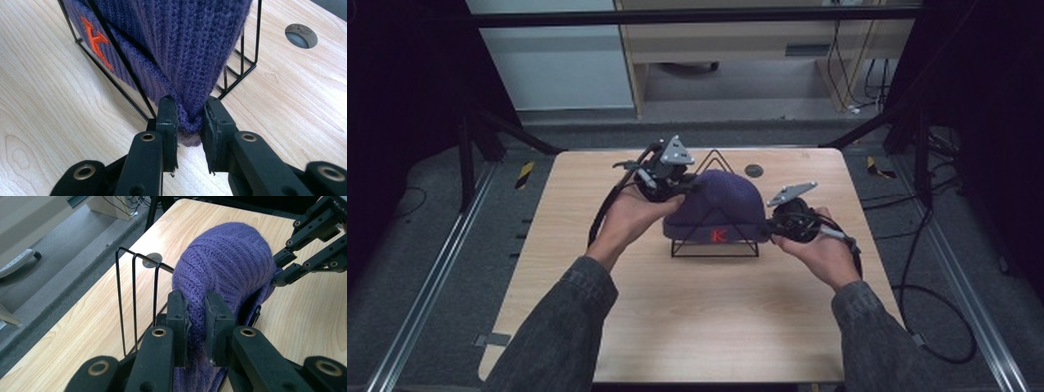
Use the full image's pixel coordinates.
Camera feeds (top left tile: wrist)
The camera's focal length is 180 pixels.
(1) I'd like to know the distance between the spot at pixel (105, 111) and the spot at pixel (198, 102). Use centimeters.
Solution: 15.3 cm
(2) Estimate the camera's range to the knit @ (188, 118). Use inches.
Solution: 3.4 in
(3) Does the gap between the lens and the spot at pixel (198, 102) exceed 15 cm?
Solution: Nope
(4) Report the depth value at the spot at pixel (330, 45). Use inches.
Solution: 10.3 in
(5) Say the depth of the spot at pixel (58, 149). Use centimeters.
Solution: 18.5 cm
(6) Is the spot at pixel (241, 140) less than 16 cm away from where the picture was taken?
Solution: Yep
